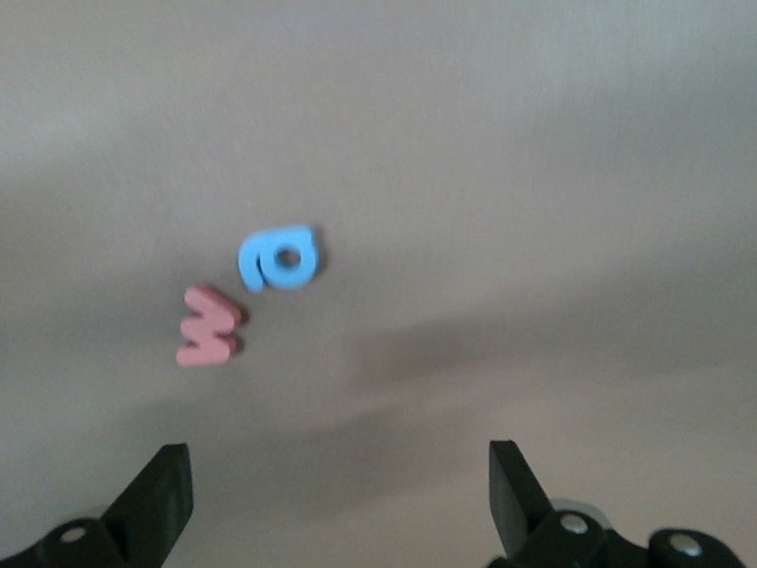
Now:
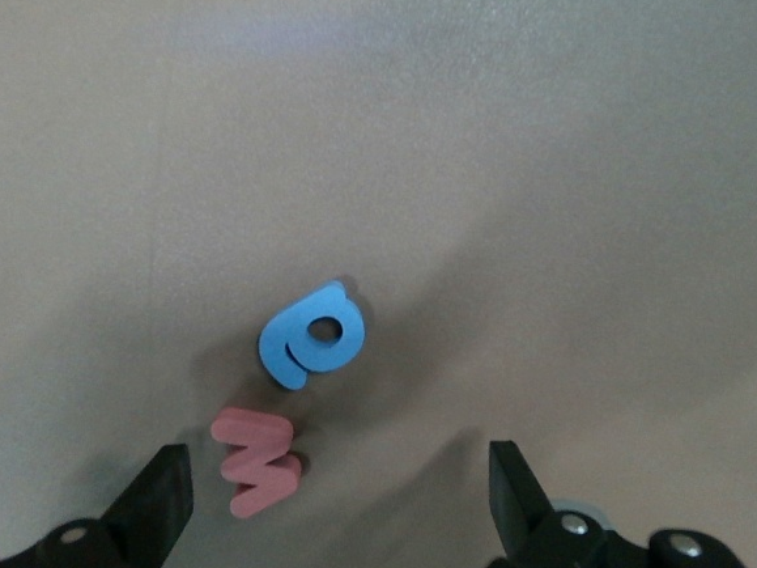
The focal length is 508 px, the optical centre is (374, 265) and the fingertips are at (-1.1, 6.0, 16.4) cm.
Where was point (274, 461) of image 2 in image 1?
[220, 335]
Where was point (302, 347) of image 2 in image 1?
[268, 264]
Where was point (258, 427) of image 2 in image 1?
[216, 306]
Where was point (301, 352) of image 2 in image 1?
[266, 267]
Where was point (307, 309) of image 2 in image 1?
[280, 238]
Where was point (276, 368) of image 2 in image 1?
[245, 271]
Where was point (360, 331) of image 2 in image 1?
[312, 268]
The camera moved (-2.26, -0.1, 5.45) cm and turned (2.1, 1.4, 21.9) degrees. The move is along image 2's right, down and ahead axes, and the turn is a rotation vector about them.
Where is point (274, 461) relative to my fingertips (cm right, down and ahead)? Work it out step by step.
Same point in image 1: (220, 335)
Lens distortion: small
Without the rotation = (220, 335) rotated by (-2.1, -1.4, -21.9) degrees = (247, 410)
Shift in y = 410 − 461 = -51 px
Pixels from centre = 410 − 265 = 145 px
Depth = (focal length × move down − pixels from centre × move ahead) ÷ shift = (508 × (-0.1) − 145 × 5.45) ÷ (-51) = (-50.8 − 790.25) ÷ (-51) = -841.05 ÷ (-51) = 16.5 cm
Right of the camera = (x − centre x) × depth ÷ focal length = (274 − 374) × 16.5 ÷ 508 = -3.2 cm
Down from the camera = (y − centre y) × depth ÷ focal length = (461 − 265) × 16.5 ÷ 508 = 6.4 cm
Offset = (right, down, depth) − fingertips = (-3.2, 6.4, 16.5) − (-1.1, 6.0, 16.4) = (-2.1, 0.4, 0.1) cm
Is that point where the fingertips would close? maybe
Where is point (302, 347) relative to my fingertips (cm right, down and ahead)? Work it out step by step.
Same point in image 1: (268, 264)
Lens distortion: small
Without the rotation = (268, 264) rotated by (-2.1, -1.4, -21.9) degrees = (266, 324)
Shift in x = 266 − 302 = -36 px
Pixels from centre = 266 − 374 = -108 px
Depth = (focal length × move right − pixels from centre × move ahead) ÷ shift = (508 × (-2.26) − (-108) × 5.45) ÷ (-36) = (-1148.08 − (-588.6)) ÷ (-36) = -559.48 ÷ (-36) = 15.5 cm
Right of the camera = (x − centre x) × depth ÷ focal length = (302 − 374) × 15.5 ÷ 508 = -2.2 cm
Down from the camera = (y − centre y) × depth ÷ focal length = (347 − 265) × 15.5 ÷ 508 = 2.5 cm
Offset = (right, down, depth) − fingertips = (-2.2, 2.5, 15.5) − (-1.1, 6.0, 16.4) = (-1.1, -3.5, -0.9) cm
Is that point where the fingertips would close? no
